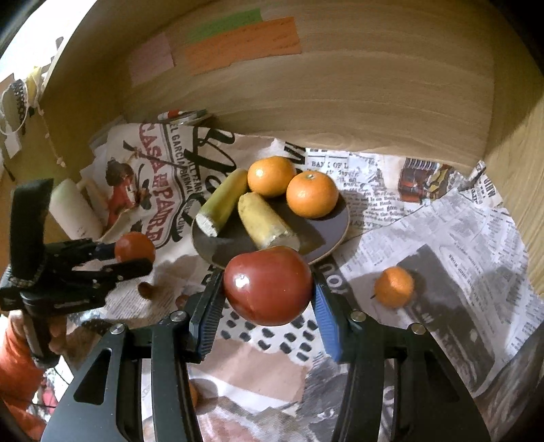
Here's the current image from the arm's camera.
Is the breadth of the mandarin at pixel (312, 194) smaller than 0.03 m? no
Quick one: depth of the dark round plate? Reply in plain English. The dark round plate has a depth from the camera of 0.227 m.
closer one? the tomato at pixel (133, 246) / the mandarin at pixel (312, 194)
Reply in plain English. Out of the tomato at pixel (133, 246) and the mandarin at pixel (312, 194), closest to the camera is the tomato.
